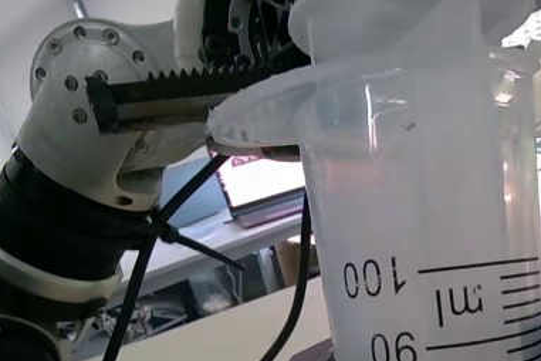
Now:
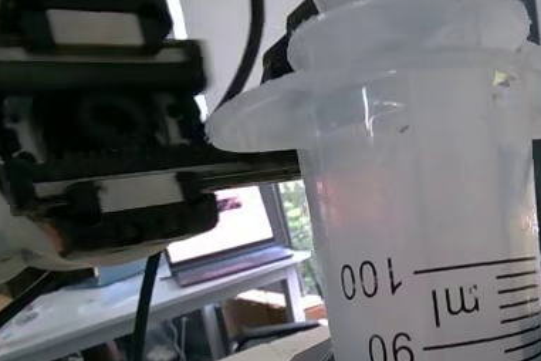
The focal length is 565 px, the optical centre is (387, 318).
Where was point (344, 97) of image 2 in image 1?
moved
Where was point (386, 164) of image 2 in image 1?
moved
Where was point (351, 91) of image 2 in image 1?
moved
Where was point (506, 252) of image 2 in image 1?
moved
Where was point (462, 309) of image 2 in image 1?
moved
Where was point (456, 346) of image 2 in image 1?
moved
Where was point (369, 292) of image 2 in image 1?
moved
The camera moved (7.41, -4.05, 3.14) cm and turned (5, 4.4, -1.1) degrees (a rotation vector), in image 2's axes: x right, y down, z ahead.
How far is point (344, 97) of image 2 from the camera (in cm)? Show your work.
Match in image 1: it moved, so can't triangulate
Depth: about 7.1 cm
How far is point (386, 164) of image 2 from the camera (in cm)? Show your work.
Match in image 1: it moved, so can't triangulate
Depth: about 7.0 cm
